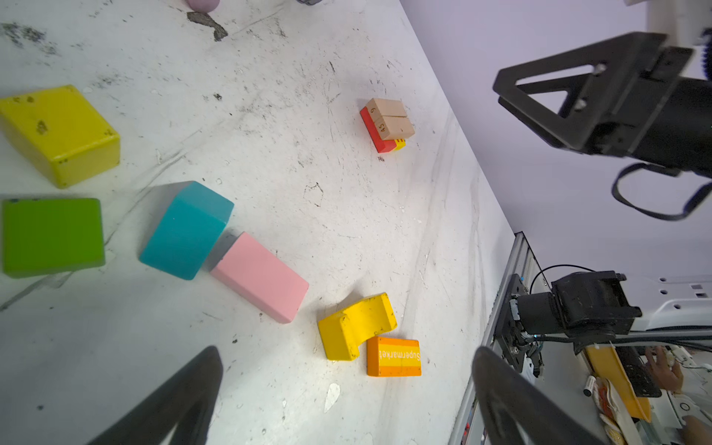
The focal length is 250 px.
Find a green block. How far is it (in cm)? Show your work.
Position in the image: (53, 237)
Opposite edges: (53, 199), (54, 273)
Span in the image = √((54 - 53)² + (273 - 199)²) = 74 px
Real span ≈ 3.1 cm
Distance from the camera = focal length × real span / span in the image = 250 × 3.1 / 74 = 10.5 cm
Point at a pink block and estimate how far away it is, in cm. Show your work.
Position in the image: (250, 271)
Opposite edges: (227, 252), (298, 308)
Span in the image = √((298 - 227)² + (308 - 252)²) = 90 px
Real span ≈ 5.9 cm
Distance from the camera = focal length × real span / span in the image = 250 × 5.9 / 90 = 16.4 cm
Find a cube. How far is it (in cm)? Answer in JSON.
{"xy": [191, 226], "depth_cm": 14.3}
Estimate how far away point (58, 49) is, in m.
0.147
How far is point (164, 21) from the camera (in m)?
0.197
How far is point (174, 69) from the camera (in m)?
0.190
